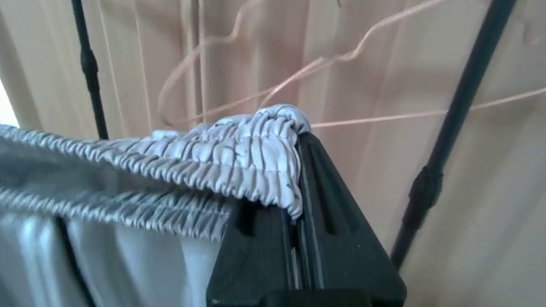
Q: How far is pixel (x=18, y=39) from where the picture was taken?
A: Maybe 1.030 m.
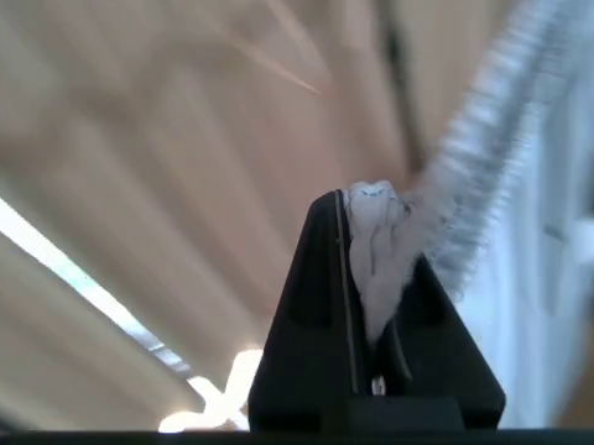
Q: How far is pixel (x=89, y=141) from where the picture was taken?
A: Maybe 0.708 m.
